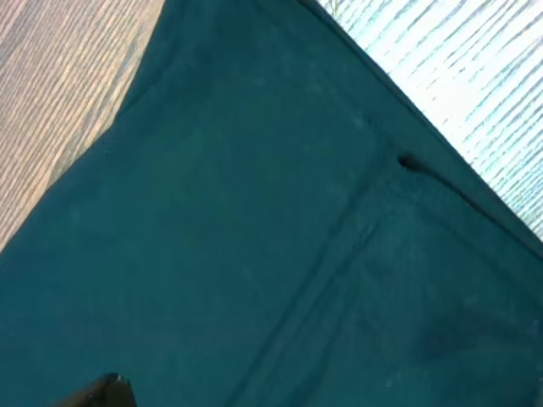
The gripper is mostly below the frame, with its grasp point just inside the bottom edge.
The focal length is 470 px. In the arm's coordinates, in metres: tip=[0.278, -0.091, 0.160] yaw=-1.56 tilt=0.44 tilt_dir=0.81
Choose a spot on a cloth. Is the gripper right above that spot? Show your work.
Cloth: pixel (272, 260)
Spot straight below the gripper: (435, 256)
Gap right in the image ≈ -0.099 m
Gap up in the image ≈ -0.009 m
Image right, in the arm's axes = (cos(yaw), sin(yaw)) = (cos(-1.56), sin(-1.56)) = (0.011, -1.000)
Image up, in the arm's axes = (-sin(yaw), cos(yaw)) = (1.000, 0.011)
Move = gap right × image right + gap up × image up = -0.099 × (0.011, -1.000) + (-0.009) × (1.000, 0.011) = (-0.010, 0.099) m
Goal = tip + move = (0.278, -0.091) + (-0.010, 0.099) = (0.268, 0.008) m
Length of the move = √((-0.010)² + 0.099²) = 0.100 m
Lined up (within 0.02 m)? 0.100 ≥ 0.02, so no
